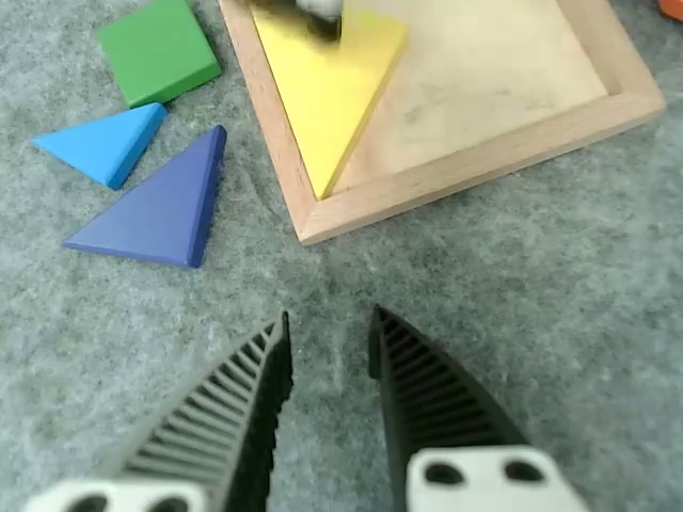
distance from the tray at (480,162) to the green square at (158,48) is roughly 11.1 cm
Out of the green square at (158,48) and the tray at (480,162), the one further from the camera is the green square.
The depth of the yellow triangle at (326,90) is 14.7 cm.
